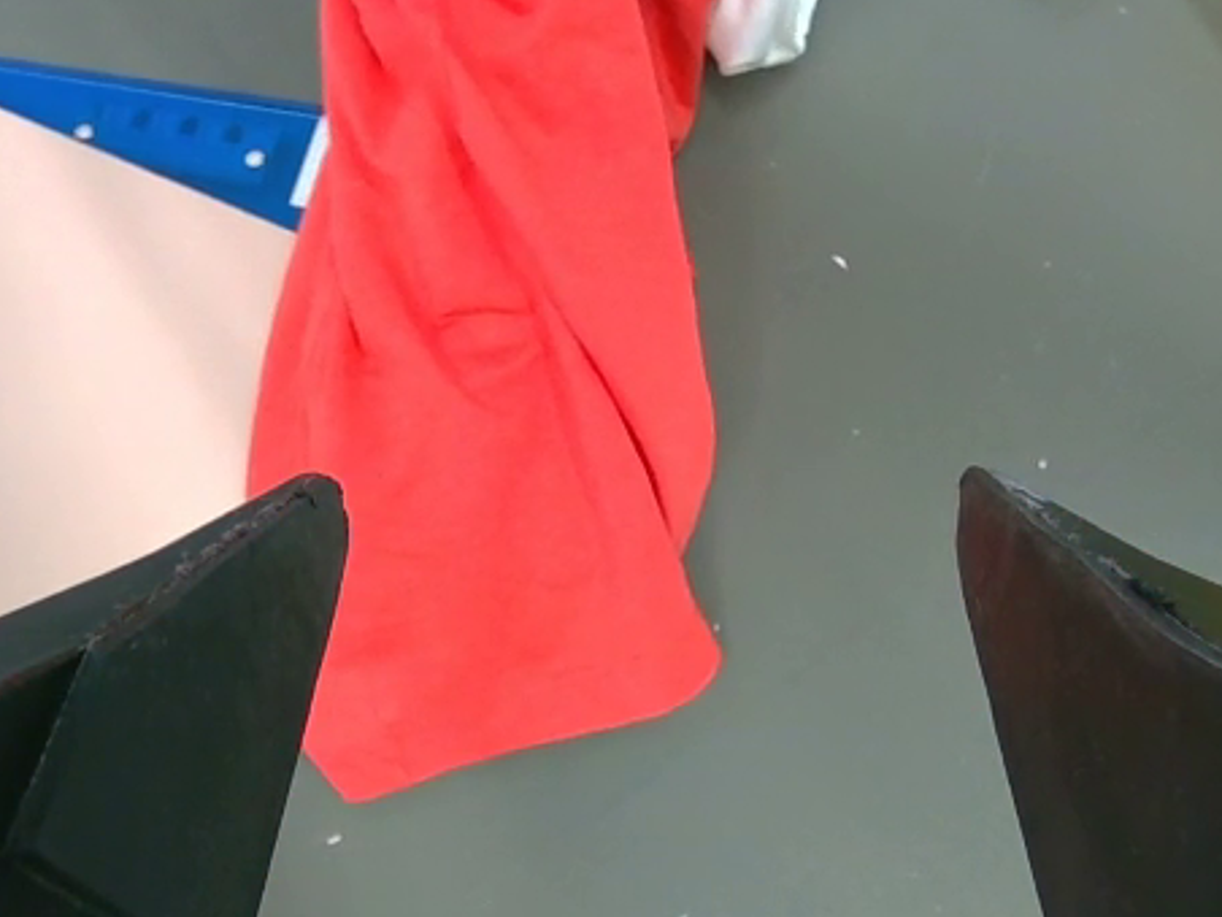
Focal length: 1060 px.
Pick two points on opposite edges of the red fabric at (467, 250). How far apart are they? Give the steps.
Actual size ≈ 14.0 cm
Opposite edges: (299, 243), (688, 260)
Size in pixels = sqrt((688 - 299)^2 + (260 - 243)^2) = 389 px
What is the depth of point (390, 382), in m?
0.32
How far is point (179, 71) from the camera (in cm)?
48.6
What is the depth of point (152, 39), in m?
0.50
